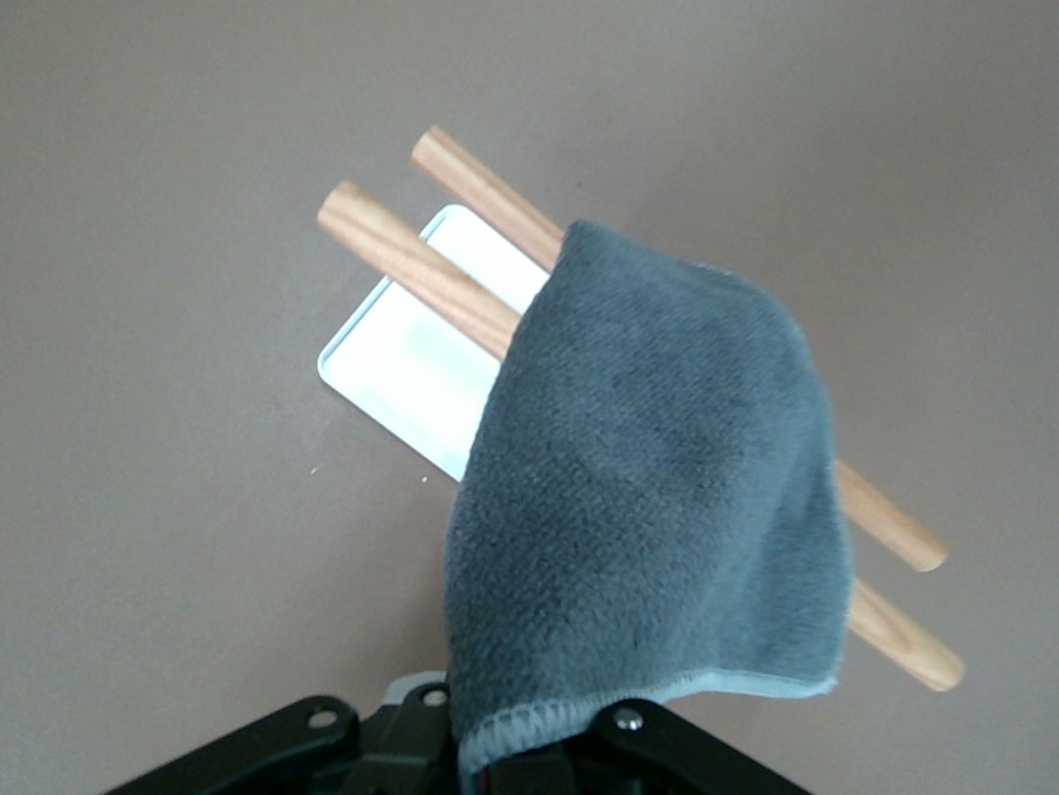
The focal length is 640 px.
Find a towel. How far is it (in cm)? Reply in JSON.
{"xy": [649, 547], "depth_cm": 12.0}
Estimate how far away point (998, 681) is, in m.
0.35
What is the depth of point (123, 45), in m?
0.28
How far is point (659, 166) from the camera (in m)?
0.33
